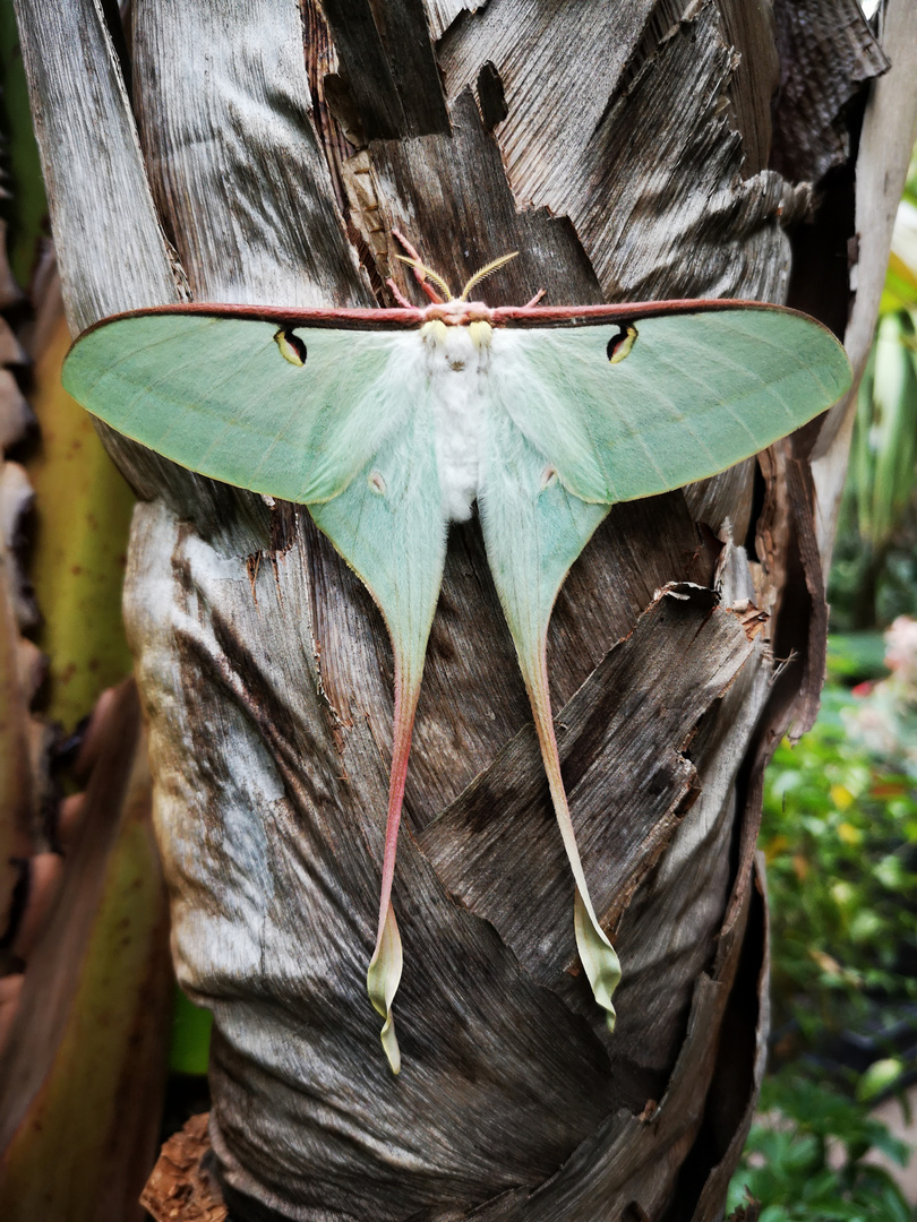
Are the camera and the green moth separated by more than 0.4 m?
no
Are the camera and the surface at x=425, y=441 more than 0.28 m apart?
no
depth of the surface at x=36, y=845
The image puts the surface at x=36, y=845 at a depth of 0.19 m.
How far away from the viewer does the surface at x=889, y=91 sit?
The z-distance from the camera to the surface at x=889, y=91 is 0.18 m.
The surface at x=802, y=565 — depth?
The depth of the surface at x=802, y=565 is 0.18 m.
